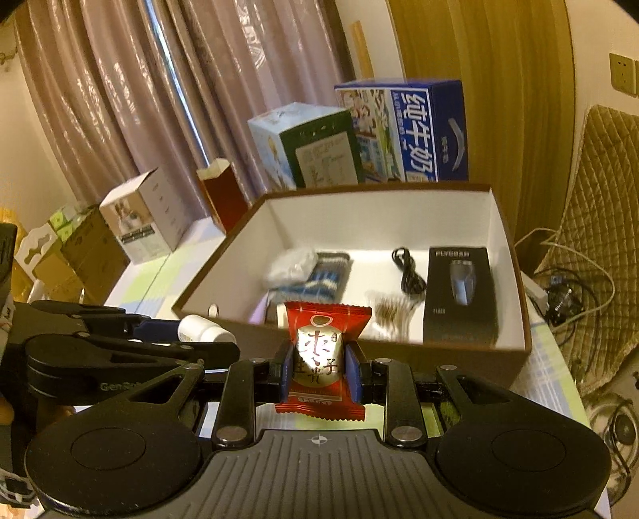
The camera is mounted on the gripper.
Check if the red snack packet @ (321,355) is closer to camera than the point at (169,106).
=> yes
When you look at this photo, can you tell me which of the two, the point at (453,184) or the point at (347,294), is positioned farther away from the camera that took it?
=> point at (347,294)
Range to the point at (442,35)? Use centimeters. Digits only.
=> 42.1
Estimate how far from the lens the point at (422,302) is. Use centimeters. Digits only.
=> 36.1
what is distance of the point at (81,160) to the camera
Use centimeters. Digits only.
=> 131.2
